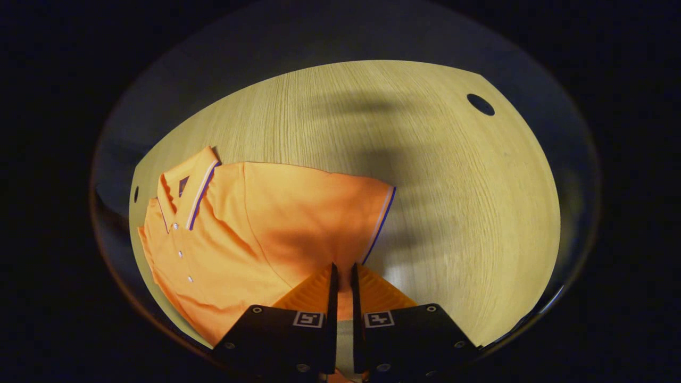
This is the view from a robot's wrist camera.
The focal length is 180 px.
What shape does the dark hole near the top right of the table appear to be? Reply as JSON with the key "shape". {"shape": "oval"}
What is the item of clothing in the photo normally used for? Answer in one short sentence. It is worn on the upper body.
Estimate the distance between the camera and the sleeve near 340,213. 139 millimetres
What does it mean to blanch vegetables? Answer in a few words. Boil briefly, then cool quickly
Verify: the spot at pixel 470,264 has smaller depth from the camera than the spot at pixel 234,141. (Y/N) Y
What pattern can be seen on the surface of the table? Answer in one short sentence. The table has a streaky wood-grain pattern.
